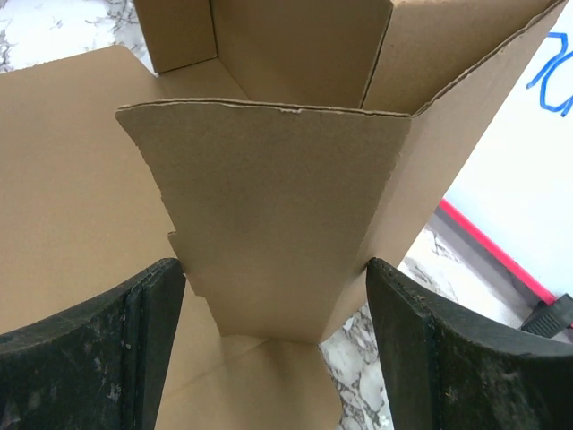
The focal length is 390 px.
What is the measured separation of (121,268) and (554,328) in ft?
0.832

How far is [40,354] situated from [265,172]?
0.061 m

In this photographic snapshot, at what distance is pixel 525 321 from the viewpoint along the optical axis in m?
0.227

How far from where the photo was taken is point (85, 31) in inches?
14.77

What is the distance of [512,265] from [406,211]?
13.4cm

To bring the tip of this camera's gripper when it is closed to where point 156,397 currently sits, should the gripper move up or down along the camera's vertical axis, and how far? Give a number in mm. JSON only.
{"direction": "down", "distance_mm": 36}

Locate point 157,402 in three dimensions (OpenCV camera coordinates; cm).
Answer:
(-4.0, 5.8, 12.0)

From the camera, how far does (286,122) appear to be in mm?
86

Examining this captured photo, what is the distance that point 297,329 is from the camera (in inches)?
8.08

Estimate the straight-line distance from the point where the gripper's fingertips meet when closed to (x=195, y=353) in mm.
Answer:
102

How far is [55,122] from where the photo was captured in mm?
308

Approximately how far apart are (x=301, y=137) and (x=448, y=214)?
0.194 meters

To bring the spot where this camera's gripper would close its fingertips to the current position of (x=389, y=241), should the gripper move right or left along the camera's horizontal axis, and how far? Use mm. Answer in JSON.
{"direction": "right", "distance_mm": 45}

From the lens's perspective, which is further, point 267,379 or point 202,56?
point 202,56

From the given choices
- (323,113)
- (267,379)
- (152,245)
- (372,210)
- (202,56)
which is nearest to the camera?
(323,113)

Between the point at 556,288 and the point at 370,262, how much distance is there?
5.69 inches

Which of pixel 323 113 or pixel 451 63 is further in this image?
pixel 451 63

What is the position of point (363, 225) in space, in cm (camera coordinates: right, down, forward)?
(2.3, 0.3, 11.6)

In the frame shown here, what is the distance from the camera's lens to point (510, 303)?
0.812 ft

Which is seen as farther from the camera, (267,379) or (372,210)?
(267,379)

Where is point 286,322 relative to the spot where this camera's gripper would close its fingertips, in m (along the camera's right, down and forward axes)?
(0.005, 0.035, 0.049)

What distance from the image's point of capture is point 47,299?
0.230 metres

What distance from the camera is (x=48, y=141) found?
0.296 meters

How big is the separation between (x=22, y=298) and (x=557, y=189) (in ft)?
1.044

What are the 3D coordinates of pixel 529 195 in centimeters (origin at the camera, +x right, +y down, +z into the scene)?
(14.3, -1.1, 22.6)

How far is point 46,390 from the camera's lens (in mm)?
65

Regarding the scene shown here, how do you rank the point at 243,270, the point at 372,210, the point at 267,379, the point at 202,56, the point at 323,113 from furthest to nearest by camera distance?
1. the point at 202,56
2. the point at 267,379
3. the point at 243,270
4. the point at 372,210
5. the point at 323,113
